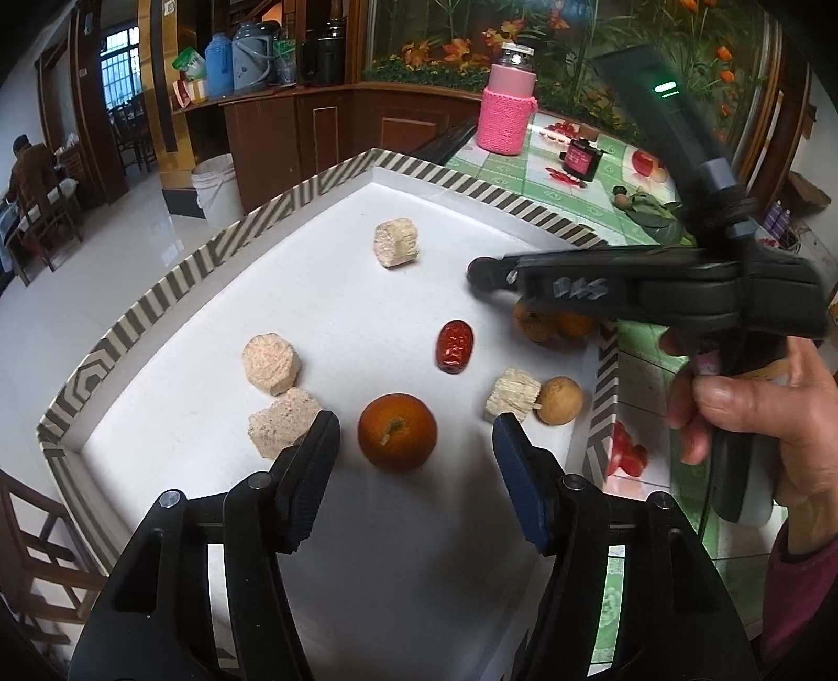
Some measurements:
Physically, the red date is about 2.9 cm in length.
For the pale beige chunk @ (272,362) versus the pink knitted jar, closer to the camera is the pale beige chunk.
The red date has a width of 1.8 cm.
